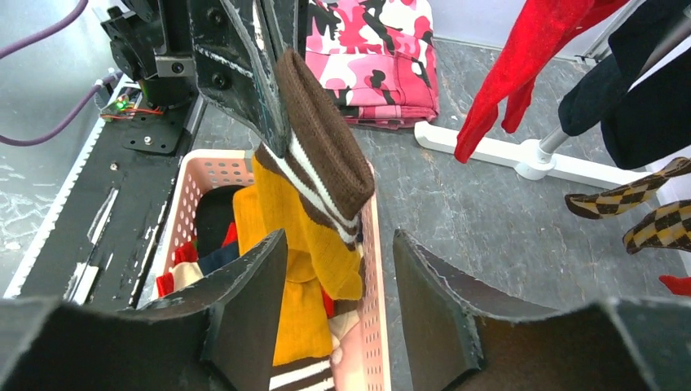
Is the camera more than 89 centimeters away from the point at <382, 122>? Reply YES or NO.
NO.
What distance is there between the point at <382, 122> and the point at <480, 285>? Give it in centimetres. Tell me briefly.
Roughly 45.6 centimeters.
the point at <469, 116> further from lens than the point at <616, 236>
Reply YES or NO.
NO.
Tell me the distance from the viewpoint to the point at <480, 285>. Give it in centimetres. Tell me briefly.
About 8.9 centimeters from the camera.
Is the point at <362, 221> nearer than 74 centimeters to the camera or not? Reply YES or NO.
YES.
